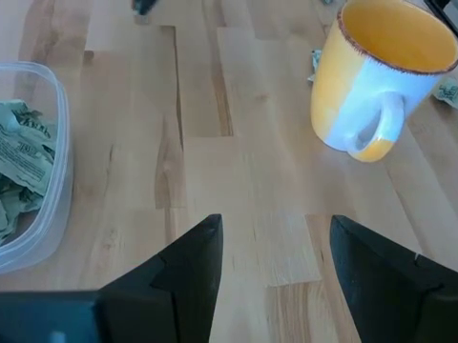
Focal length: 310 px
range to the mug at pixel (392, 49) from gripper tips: 0.214 metres.
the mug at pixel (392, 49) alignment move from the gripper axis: 0.106 metres to the right, 0.066 metres up.
